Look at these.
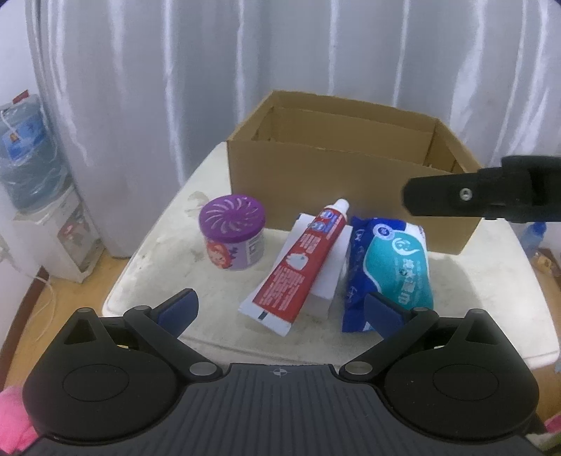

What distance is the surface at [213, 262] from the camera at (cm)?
~27.8 centimetres.
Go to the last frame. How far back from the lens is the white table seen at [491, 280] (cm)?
~27.0 centimetres.
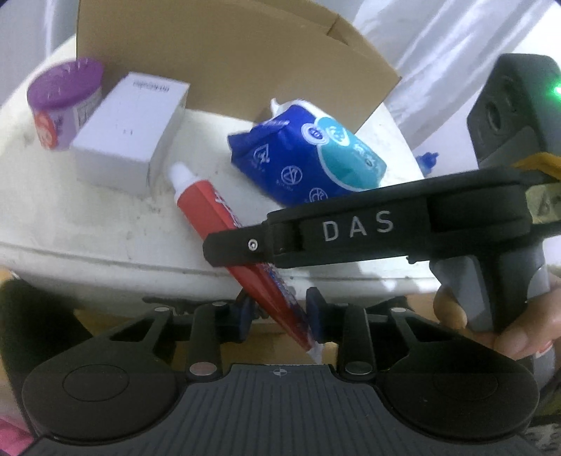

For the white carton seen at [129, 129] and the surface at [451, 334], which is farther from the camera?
The white carton seen at [129, 129].
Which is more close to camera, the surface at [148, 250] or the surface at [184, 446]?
The surface at [184, 446].
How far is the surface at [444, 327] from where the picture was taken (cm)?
~7.7 centimetres.
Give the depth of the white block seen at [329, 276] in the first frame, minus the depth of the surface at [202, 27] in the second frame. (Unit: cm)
8.9 centimetres.
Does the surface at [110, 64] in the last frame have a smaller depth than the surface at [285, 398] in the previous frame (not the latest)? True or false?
False.
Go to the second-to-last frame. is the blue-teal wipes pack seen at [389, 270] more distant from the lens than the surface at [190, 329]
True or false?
False.
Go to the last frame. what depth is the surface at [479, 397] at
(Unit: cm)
~4.1 centimetres.
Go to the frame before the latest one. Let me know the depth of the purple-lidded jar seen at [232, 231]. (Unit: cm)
~25.0 centimetres.
